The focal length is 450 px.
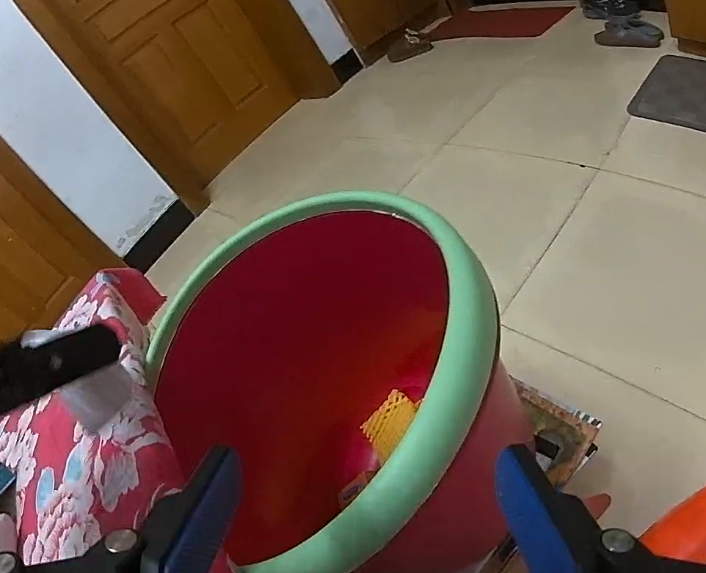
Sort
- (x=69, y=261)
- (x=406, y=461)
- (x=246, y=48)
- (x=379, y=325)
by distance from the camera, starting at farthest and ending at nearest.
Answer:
(x=246, y=48)
(x=69, y=261)
(x=379, y=325)
(x=406, y=461)

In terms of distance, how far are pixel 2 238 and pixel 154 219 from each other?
0.736m

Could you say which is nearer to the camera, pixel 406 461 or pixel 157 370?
pixel 406 461

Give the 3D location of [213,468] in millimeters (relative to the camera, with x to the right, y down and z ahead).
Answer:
(-34, 43, 98)

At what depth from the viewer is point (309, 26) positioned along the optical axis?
1.945 m

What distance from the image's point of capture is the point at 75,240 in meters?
1.576

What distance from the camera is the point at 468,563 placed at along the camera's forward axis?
31.8 centimetres

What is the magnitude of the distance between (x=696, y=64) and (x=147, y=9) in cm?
219.9

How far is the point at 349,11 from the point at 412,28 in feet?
1.401

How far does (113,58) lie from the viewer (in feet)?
5.282

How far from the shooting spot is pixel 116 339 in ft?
0.552

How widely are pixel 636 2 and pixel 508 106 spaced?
1.058m

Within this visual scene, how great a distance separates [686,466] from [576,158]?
31.18 inches

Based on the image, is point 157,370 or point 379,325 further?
point 379,325

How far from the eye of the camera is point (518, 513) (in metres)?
0.091

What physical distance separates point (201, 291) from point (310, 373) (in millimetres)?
129

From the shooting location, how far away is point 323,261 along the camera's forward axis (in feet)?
1.067

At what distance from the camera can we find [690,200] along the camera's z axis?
0.758m

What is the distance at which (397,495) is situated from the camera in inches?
5.63

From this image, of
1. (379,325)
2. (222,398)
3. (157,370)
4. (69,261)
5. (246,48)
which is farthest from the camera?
(246,48)

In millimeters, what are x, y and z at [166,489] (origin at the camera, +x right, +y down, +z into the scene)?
(-89, 93, 183)

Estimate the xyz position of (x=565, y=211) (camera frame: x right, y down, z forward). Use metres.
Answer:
(0.466, -0.175, 0.911)

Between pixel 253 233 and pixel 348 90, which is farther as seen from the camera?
pixel 348 90
